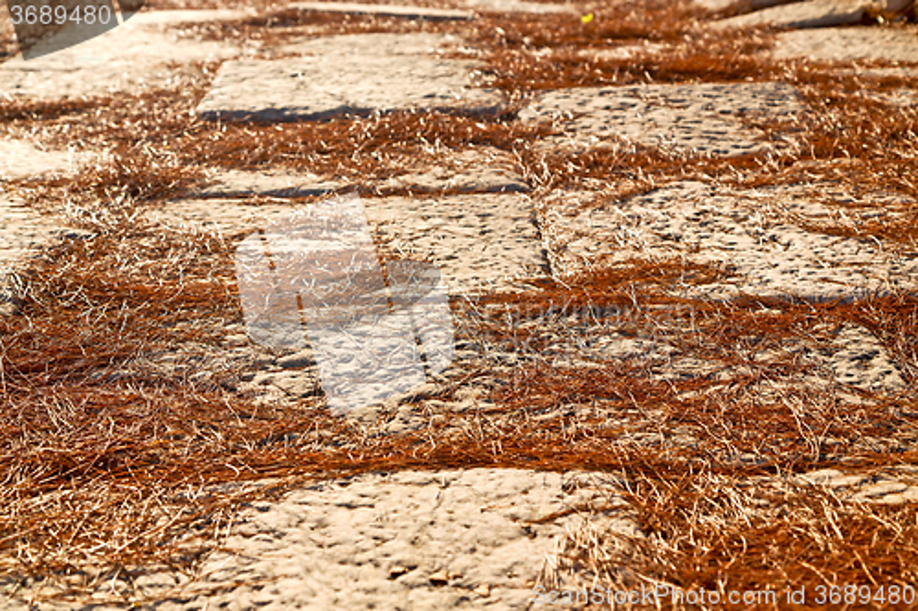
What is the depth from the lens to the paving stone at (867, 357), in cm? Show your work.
Opposite edges: (831, 370), (899, 370)
Actual size across the view ≈ 16.0 cm
Size in the image = 899 − 831 = 68 px
Focal length ≈ 700 px
Distance = focal length × actual size ÷ size in the image = 700 × 16.0 ÷ 68 = 164.7 cm
